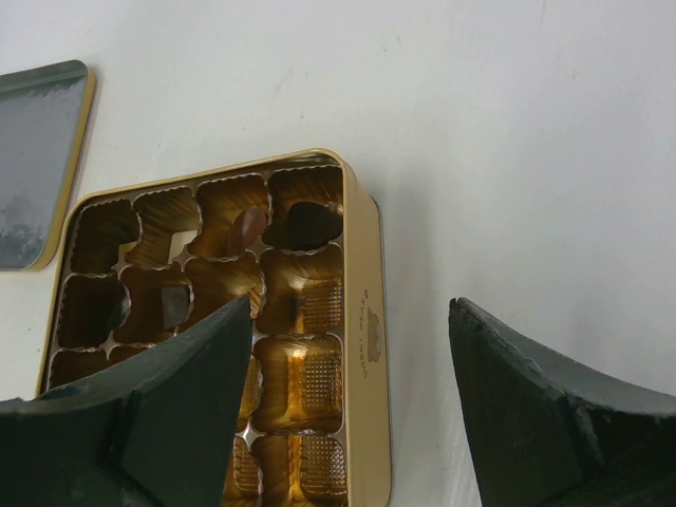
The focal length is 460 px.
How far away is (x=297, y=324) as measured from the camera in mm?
253

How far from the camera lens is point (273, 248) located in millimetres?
225

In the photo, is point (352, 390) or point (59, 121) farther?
point (59, 121)

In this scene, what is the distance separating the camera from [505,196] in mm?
242

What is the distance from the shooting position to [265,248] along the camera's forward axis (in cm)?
22.3

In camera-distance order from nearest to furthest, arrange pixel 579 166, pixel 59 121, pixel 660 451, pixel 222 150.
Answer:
pixel 660 451 < pixel 579 166 < pixel 222 150 < pixel 59 121

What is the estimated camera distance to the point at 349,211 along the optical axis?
212 millimetres

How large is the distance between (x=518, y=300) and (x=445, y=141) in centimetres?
10.0

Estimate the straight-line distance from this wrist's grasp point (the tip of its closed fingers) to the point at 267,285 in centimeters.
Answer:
8.6

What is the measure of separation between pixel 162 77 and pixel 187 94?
3.5 cm

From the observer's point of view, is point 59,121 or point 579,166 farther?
point 59,121

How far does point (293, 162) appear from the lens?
23.2cm

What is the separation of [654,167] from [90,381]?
252 mm

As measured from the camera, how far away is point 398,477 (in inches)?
8.82

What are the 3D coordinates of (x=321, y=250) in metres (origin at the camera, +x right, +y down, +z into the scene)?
(-0.008, -0.001, 0.220)

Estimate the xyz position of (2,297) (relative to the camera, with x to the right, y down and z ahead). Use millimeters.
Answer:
(-261, 34, 362)

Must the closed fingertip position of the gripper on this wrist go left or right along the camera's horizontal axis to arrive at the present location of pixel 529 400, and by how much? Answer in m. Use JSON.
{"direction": "right", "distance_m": 0.030}

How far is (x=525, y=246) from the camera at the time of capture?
0.760 feet

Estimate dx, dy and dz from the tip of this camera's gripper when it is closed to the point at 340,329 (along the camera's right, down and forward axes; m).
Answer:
(-0.002, 0.016, 0.051)

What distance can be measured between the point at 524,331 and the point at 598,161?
96mm

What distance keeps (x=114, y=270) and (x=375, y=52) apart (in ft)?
0.696

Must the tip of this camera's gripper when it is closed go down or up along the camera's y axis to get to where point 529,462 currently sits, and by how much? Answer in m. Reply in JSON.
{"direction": "down", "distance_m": 0.020}

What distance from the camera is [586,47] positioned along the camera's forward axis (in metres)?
0.248

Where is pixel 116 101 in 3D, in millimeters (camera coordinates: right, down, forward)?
(-179, -123, 375)

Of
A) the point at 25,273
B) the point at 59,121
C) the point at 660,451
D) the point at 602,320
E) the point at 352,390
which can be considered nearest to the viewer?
the point at 660,451

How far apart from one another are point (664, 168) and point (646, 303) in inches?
2.70

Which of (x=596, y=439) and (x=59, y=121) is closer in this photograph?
(x=596, y=439)
